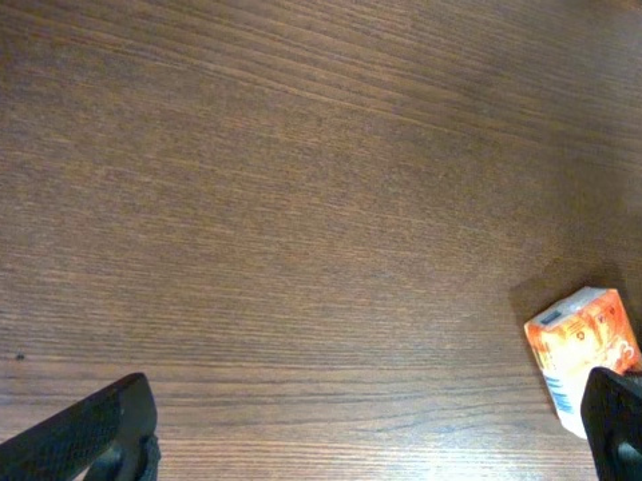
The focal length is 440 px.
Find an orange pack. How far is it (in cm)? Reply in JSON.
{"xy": [579, 334], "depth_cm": 23.7}
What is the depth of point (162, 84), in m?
0.207
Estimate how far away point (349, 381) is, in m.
0.231
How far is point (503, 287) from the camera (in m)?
0.256
